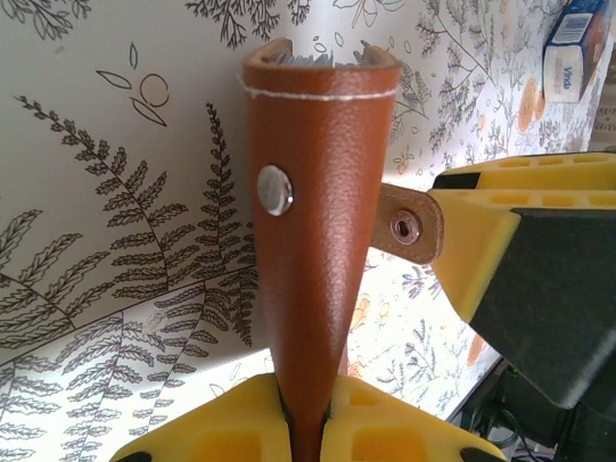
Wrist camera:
Query: Guess how far the small blue box at x=573, y=46 is from the lens.
Result: 32.2 cm.
Query: Tell me which of pixel x=504, y=353 and the holder at x=315, y=215 sits nearer to the lens.
Result: The holder at x=315, y=215.
Query: I'm checking: pixel x=173, y=283 further than 7 cm from the camera? True or false?
Result: True.
